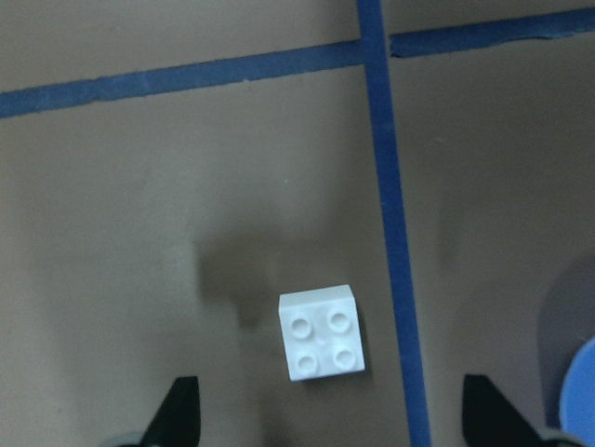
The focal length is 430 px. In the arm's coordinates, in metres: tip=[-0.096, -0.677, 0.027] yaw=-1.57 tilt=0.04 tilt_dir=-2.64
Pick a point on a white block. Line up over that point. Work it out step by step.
White block: pixel (319, 318)
Going straight down, the gripper lands at: (330, 363)
Offset right in the image: about -0.004 m
Offset up in the image: about 0.018 m
Image right, in the arm's axes = (cos(yaw), sin(yaw)) = (cos(-1.57), sin(-1.57)) = (0.001, -1.000)
Image up, in the arm's axes = (-sin(yaw), cos(yaw)) = (1.000, 0.001)
Move = offset right * image right + offset up * image up = -0.004 * (0.001, -1.000) + 0.018 * (1.000, 0.001) = (0.018, 0.004) m
Target = tip + move = (-0.096, -0.677) + (0.018, 0.004) = (-0.078, -0.673) m
Distance to move = sqrt(0.018^2 + 0.004^2) = 0.018 m
Lined up before the move (within 0.02 m)? 0.018 < 0.02, so yes
